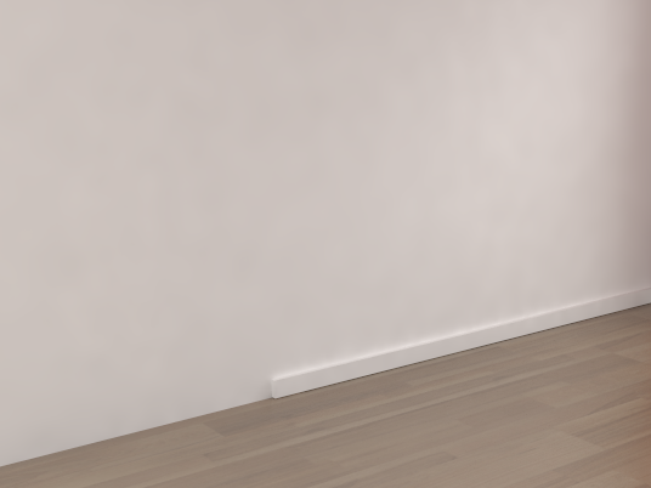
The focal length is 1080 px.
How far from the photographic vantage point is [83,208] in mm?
2990

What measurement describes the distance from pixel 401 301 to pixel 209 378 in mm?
757

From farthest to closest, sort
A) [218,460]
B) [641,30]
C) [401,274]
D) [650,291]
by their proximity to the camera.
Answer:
[650,291], [641,30], [401,274], [218,460]

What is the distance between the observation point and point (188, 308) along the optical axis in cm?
322

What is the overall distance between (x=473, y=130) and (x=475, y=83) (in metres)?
0.16

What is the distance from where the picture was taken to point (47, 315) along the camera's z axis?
298cm

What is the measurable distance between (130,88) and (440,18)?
3.67ft

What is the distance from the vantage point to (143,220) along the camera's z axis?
3.10m

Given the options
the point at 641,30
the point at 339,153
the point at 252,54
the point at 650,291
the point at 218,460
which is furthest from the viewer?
the point at 650,291

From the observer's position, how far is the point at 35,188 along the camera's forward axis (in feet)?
9.54

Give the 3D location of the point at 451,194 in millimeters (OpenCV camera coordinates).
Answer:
(437, -170, 3739)

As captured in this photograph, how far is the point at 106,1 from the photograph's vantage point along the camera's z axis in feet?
9.64

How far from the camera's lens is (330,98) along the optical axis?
339cm

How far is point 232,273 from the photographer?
329cm

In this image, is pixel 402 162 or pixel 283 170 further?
pixel 402 162

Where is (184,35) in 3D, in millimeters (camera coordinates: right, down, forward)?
(-394, -580, 3079)

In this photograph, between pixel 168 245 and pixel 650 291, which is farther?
pixel 650 291

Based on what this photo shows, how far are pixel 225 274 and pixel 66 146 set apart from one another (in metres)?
0.63

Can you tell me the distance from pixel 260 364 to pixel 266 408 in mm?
143

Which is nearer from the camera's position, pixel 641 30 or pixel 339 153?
pixel 339 153

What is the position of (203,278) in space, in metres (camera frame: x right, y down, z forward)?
(-0.36, 0.10, 3.24)

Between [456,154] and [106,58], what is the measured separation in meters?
1.30

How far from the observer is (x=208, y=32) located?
10.2 ft
